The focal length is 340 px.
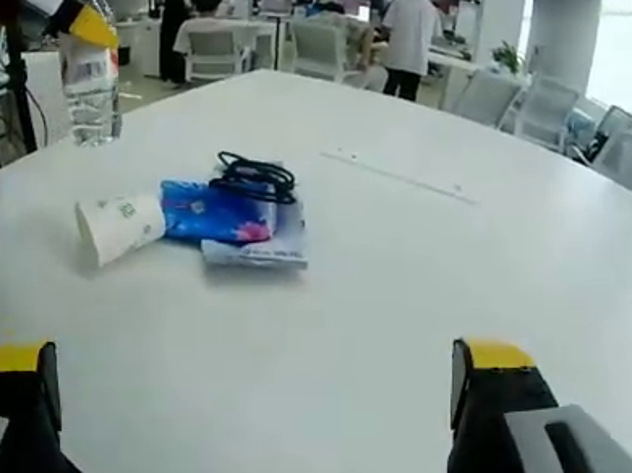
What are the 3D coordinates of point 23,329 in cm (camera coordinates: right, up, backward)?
(-25.4, -9.6, -21.6)

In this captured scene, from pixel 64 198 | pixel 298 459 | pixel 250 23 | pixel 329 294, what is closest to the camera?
pixel 298 459

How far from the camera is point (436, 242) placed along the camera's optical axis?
0.434 meters

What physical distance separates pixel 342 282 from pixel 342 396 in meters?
0.130

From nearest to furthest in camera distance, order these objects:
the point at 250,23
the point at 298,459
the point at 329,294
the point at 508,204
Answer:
the point at 298,459 → the point at 329,294 → the point at 508,204 → the point at 250,23

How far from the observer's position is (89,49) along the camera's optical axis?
206 mm

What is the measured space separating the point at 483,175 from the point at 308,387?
58.1cm

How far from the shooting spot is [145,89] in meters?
3.219

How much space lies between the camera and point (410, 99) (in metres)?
2.688

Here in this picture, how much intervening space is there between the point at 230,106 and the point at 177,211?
0.485 meters

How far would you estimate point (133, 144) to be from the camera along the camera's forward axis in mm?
531

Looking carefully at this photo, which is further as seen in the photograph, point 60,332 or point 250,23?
point 250,23

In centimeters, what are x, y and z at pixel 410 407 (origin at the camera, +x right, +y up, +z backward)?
(8.1, -13.8, -24.6)

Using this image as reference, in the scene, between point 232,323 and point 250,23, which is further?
point 250,23

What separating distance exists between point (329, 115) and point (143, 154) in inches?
17.83

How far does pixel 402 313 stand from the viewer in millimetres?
329

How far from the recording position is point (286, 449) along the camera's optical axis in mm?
206

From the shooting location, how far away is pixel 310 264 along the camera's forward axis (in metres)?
0.367

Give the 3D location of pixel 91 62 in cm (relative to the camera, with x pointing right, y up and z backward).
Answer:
(-18.4, 14.5, -21.3)

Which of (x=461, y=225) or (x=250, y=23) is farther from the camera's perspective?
(x=250, y=23)

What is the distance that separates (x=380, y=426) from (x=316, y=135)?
0.566m

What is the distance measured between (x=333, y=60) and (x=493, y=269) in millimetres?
2260

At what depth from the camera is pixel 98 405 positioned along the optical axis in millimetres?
194
